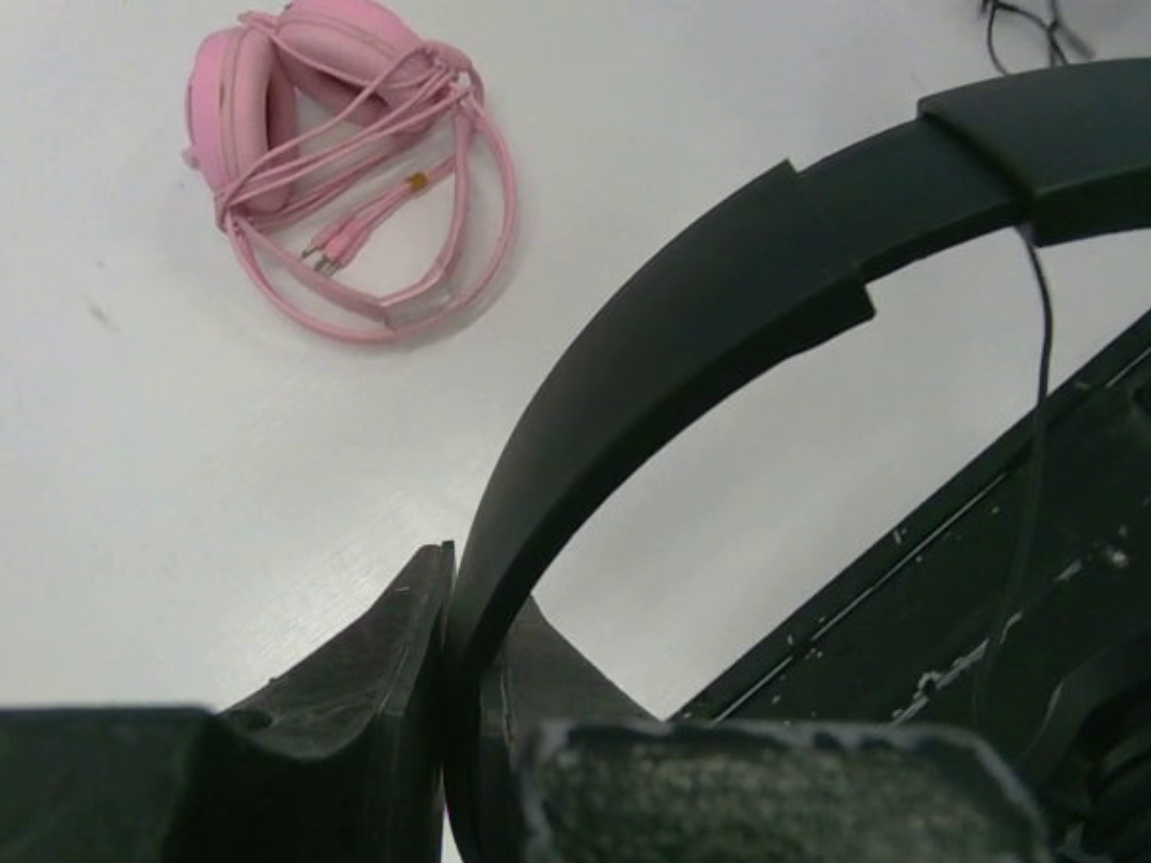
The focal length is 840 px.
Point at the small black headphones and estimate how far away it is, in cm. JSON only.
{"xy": [1084, 152], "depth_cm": 6.2}
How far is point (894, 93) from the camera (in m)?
0.562
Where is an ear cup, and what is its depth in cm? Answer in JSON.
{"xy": [236, 96], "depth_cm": 46.4}
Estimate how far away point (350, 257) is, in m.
0.547
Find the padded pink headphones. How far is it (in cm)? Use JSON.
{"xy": [334, 48], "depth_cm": 47.0}
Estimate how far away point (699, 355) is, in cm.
7.1
